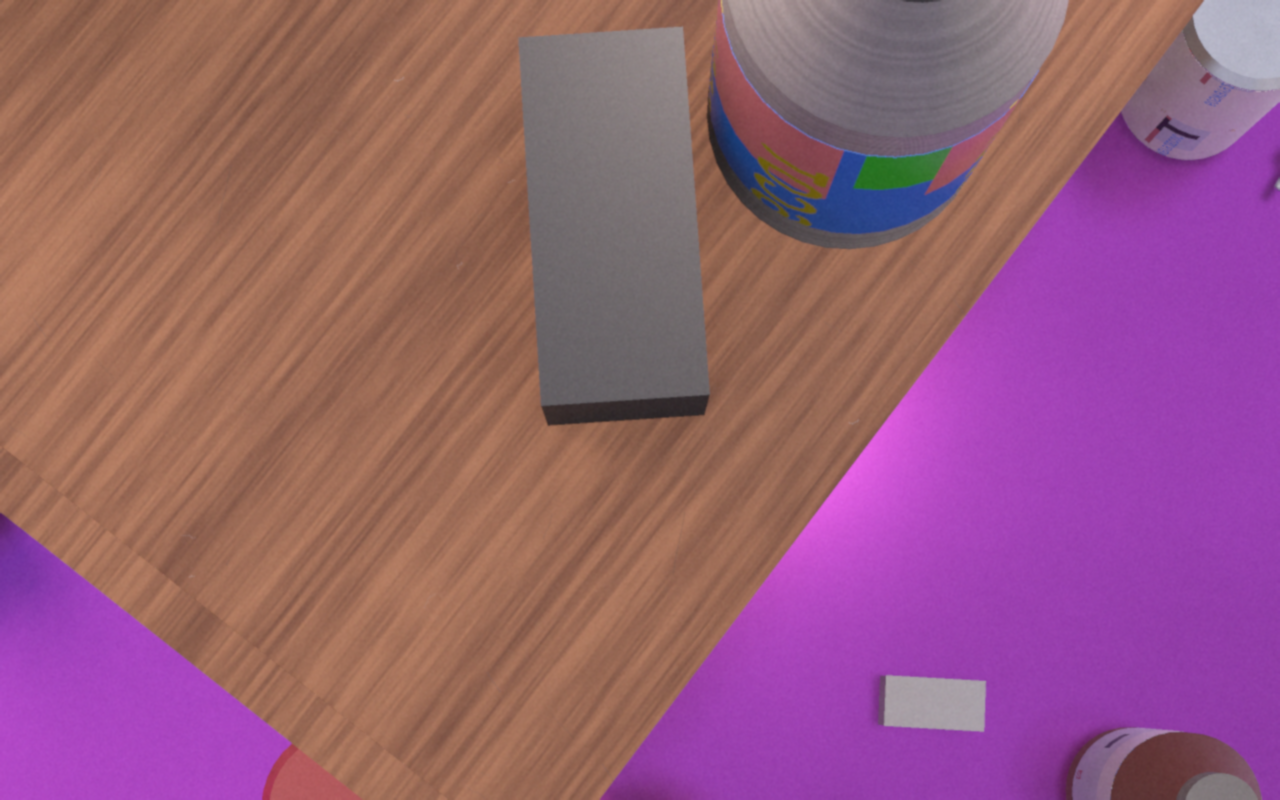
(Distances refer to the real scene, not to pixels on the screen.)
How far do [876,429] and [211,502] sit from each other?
0.139 meters

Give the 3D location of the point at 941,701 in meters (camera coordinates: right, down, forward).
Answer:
(0.137, 0.137, 0.910)

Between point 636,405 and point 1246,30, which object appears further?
point 1246,30

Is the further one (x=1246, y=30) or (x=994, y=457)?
(x=994, y=457)

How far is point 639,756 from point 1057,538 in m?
0.221

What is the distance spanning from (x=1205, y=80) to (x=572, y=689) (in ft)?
1.821

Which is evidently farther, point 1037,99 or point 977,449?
point 977,449

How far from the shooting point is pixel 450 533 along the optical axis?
1.365 feet

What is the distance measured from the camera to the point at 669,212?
394 mm

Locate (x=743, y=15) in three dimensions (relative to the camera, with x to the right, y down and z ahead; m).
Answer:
(0.017, -0.065, 0.338)

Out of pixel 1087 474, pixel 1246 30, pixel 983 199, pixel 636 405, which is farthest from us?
pixel 1087 474

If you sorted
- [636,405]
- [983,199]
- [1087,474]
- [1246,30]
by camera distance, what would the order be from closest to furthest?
[636,405]
[983,199]
[1246,30]
[1087,474]

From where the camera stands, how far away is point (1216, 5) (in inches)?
33.59

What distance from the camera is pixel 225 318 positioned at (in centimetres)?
42.2

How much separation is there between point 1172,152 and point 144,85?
641mm

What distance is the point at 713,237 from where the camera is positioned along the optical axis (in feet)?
1.394

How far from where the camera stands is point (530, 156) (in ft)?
1.299

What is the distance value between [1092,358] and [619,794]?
0.997 ft

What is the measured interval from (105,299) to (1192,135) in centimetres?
63.2

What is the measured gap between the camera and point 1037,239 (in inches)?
37.94

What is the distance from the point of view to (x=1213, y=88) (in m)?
0.865

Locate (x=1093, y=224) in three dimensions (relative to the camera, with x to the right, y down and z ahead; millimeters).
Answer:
(218, -84, 965)

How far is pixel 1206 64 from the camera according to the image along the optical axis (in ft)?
2.797
